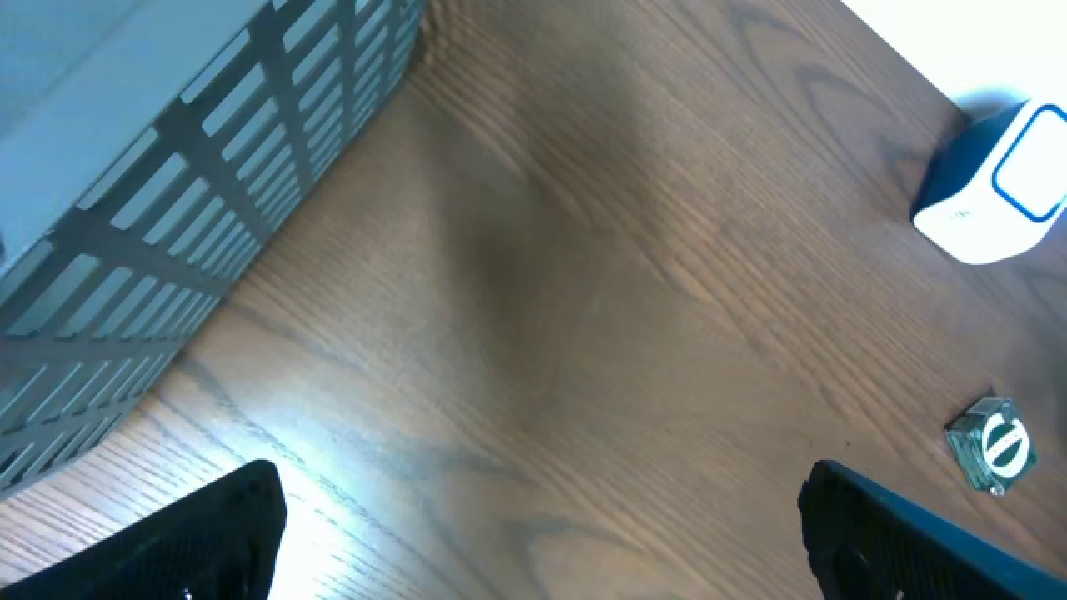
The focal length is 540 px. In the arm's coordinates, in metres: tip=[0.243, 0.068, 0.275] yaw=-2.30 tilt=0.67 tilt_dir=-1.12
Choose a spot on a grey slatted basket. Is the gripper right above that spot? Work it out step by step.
Grey slatted basket: at (124, 275)
Spot straight below the gripper: (412, 412)
Gap right in the picture ≈ -0.112 m
Gap up in the picture ≈ 0.055 m
Picture right, in the arm's axes = (cos(yaw), sin(yaw)) = (cos(-2.30), sin(-2.30)) = (-0.666, -0.746)
Picture up, in the arm's axes = (-sin(yaw), cos(yaw)) = (0.746, -0.666)
Move = gap right × picture right + gap up × picture up = -0.112 × (-0.666, -0.746) + 0.055 × (0.746, -0.666) = (0.116, 0.047) m
Goal = tip + move = (0.243, 0.068) + (0.116, 0.047) = (0.359, 0.115) m
Length of the move = √(0.116² + 0.047²) = 0.125 m
Lined up (within 0.02 m)? 0.125 ≥ 0.02, so no
